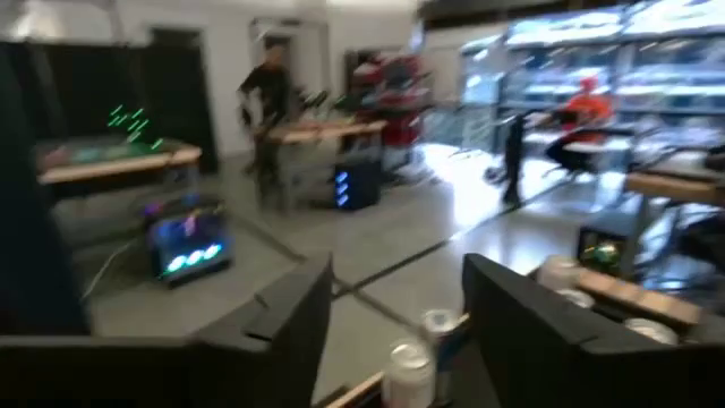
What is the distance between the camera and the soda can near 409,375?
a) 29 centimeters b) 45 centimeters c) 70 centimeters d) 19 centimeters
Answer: b
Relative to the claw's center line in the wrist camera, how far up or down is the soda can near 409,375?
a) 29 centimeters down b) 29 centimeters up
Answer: a
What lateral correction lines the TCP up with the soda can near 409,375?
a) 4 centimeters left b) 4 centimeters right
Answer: b
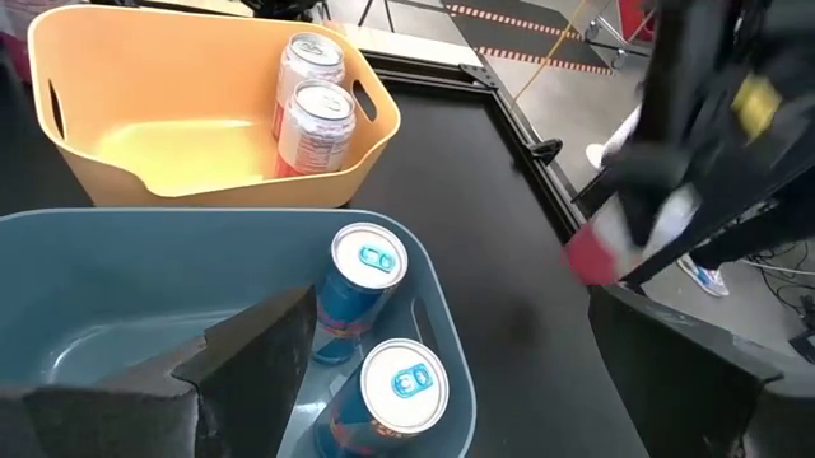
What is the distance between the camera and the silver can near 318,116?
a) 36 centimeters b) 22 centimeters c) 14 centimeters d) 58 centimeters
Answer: a
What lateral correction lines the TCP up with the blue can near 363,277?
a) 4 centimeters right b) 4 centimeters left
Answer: b
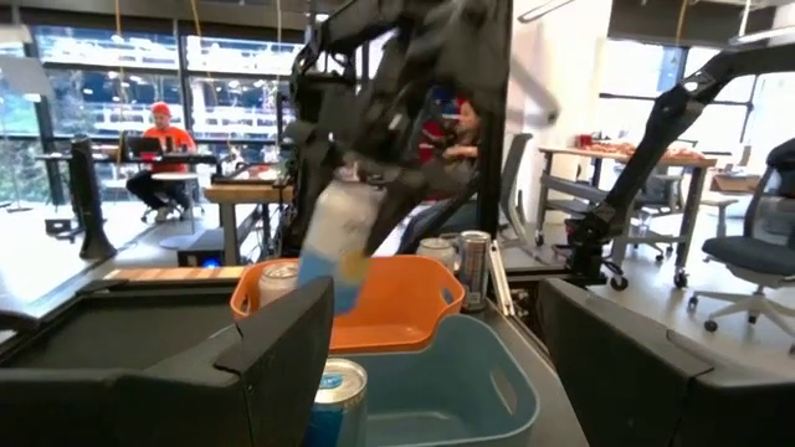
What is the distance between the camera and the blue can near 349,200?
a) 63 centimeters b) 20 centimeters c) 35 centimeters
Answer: c
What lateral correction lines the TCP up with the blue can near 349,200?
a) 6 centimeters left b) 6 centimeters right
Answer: a
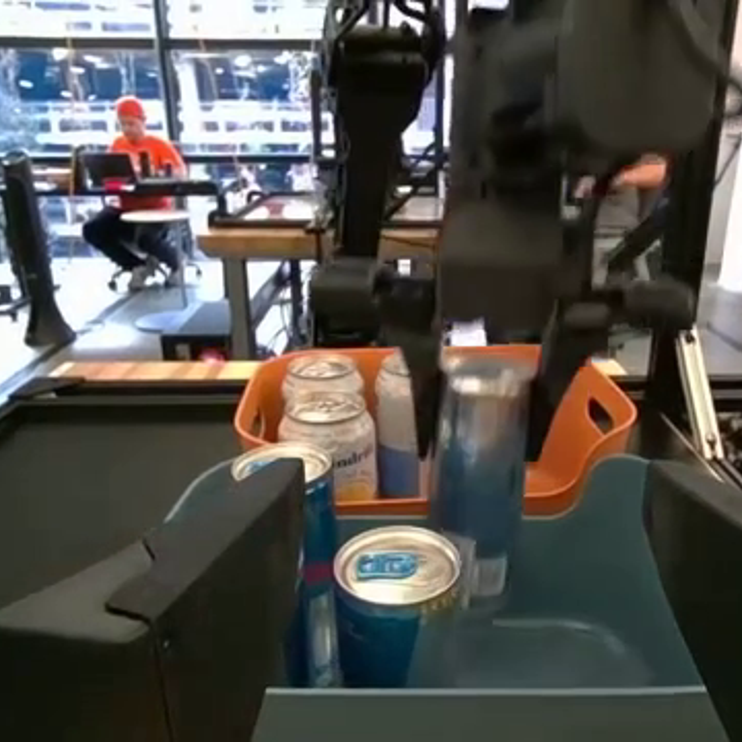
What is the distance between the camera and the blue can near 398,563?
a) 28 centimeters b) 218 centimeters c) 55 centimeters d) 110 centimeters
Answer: a
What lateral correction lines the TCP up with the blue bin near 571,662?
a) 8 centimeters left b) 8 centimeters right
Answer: b
